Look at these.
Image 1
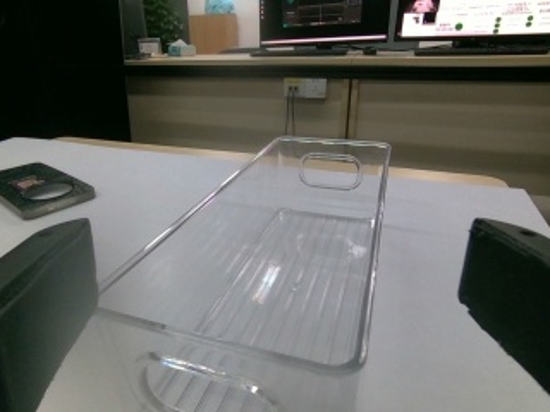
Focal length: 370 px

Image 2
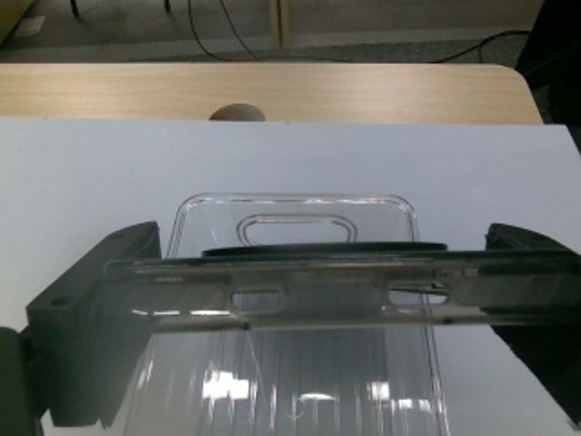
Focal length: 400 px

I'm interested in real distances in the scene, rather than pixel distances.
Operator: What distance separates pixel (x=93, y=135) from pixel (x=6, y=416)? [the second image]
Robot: Straight-line distance, pixel (x=93, y=135) to pixel (x=6, y=416): 29.7 centimetres.
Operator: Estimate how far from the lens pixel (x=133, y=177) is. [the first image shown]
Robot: The estimated depth of pixel (x=133, y=177) from the camera is 46.0 centimetres.
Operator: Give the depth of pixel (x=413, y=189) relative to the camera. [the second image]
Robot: In camera coordinates, pixel (x=413, y=189) has a depth of 26.2 centimetres.
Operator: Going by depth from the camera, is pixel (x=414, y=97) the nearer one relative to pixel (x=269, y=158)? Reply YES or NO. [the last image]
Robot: NO.
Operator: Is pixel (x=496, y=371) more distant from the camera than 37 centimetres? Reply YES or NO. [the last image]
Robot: NO.
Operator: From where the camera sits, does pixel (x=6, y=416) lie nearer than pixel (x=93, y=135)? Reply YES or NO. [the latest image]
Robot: YES.
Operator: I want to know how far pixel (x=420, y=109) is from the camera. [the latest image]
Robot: Along the camera's viewing axis, pixel (x=420, y=109) is 33.6 centimetres out.
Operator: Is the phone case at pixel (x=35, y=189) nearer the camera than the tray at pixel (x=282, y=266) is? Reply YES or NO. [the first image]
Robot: NO.
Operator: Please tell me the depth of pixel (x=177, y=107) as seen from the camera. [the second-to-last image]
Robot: From where the picture was taken, pixel (x=177, y=107) is about 172.9 centimetres away.
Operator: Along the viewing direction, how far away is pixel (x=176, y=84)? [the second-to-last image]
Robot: Judging by eye, pixel (x=176, y=84) is 168.3 centimetres from the camera.
